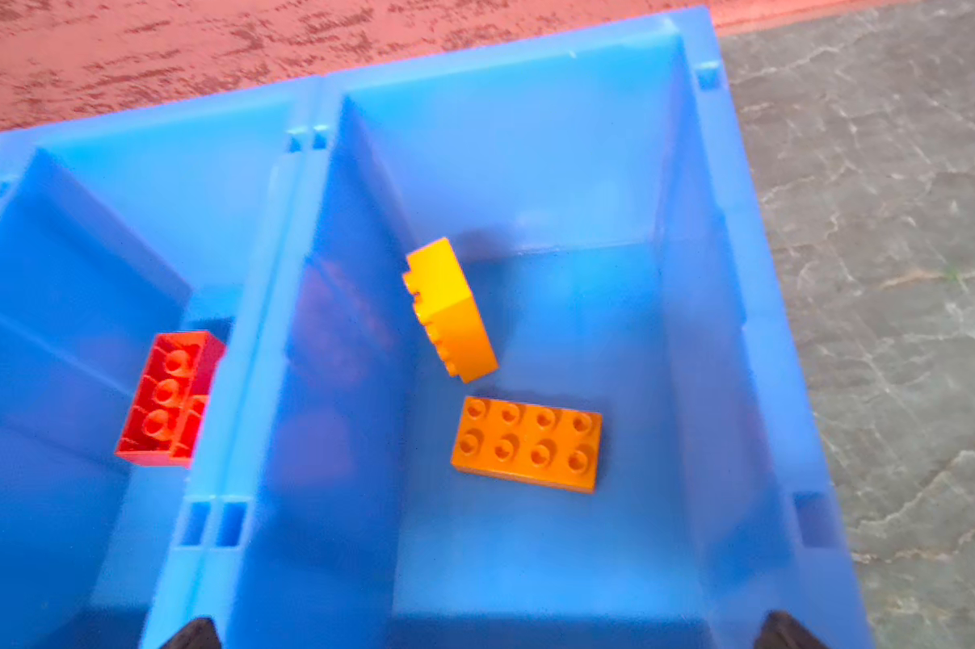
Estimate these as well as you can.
From the camera's view, to catch the red lego at 157,441 before it topples sideways into the yellow lego at 437,282, put the support on its left or right side? Answer in JSON.
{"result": "right"}
To start with the rightmost of the two items in the image, which should the arm pick up, the orange brick at 518,441 or the red lego at 157,441? Answer in JSON.
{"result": "the orange brick"}
